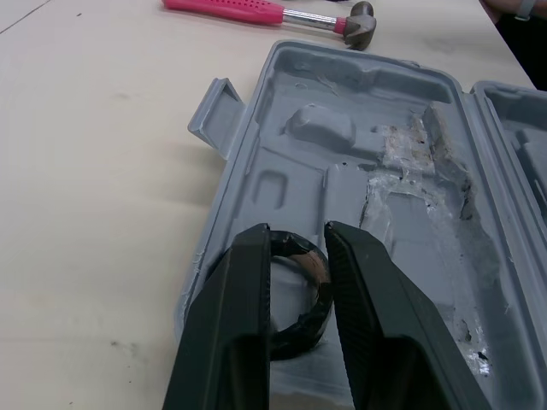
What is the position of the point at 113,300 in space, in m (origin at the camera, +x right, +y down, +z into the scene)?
(-0.056, 0.034, 0.120)

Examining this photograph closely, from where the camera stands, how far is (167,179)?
158 millimetres

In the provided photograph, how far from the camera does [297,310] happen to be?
0.374 ft

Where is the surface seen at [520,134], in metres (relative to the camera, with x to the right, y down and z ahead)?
(0.143, -0.040, 0.188)

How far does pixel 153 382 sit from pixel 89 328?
0.097 feet

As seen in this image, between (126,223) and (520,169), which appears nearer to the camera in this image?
(126,223)

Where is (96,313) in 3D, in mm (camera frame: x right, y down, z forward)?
(-61, 38, 117)

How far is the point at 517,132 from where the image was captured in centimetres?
19.2

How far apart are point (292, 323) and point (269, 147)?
0.09 metres

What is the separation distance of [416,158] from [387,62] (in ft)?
0.25

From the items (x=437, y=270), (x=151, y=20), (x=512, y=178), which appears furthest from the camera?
(x=151, y=20)

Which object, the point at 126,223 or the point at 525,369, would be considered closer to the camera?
the point at 525,369

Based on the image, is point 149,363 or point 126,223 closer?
point 149,363

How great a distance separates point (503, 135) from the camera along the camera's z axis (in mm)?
178

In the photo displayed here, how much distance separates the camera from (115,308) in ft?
0.39

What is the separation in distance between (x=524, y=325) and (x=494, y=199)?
0.06 meters

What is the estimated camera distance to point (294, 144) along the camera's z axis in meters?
0.17

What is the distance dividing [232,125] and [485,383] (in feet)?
0.45

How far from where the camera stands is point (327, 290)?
0.12 metres

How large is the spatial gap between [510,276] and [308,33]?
0.23 metres

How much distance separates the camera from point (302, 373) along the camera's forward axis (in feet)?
0.33

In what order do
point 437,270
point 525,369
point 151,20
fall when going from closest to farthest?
point 525,369
point 437,270
point 151,20

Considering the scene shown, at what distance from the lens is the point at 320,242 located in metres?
0.13
